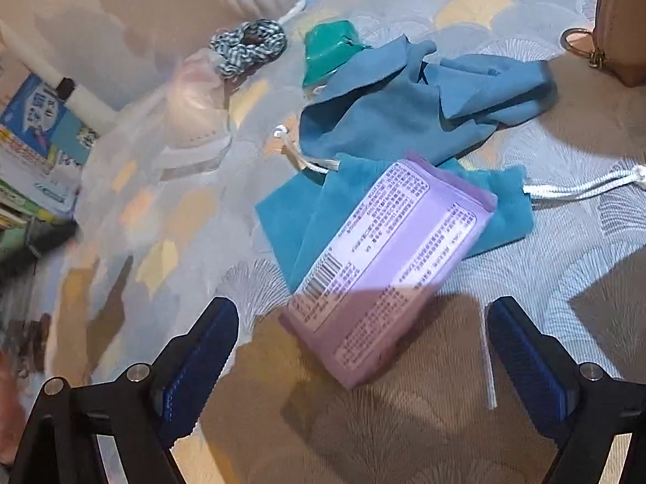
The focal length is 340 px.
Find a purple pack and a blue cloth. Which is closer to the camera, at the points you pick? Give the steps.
Purple pack: at (421, 219), depth ≈ 10.8 cm
Blue cloth: at (387, 103), depth ≈ 14.8 cm
Comparison: 10.8 < 14.8
Closer: purple pack
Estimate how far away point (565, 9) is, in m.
0.16
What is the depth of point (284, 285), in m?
0.15
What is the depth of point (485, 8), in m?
0.19
